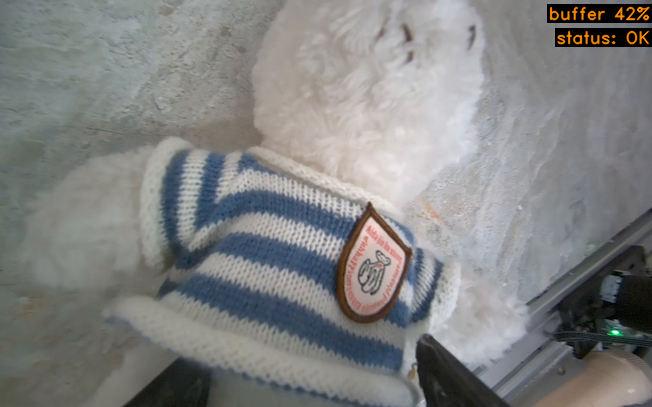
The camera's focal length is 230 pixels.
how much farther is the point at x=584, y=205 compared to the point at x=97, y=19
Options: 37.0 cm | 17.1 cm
17.1 cm
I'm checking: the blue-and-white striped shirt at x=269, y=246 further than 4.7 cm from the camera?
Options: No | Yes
Yes
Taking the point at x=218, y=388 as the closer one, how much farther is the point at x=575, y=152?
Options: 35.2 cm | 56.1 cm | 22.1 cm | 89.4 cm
22.1 cm
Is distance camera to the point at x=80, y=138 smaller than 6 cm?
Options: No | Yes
No
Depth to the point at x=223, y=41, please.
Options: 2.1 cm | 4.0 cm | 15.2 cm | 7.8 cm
15.2 cm
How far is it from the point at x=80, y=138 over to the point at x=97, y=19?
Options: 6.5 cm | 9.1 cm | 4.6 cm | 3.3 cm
6.5 cm
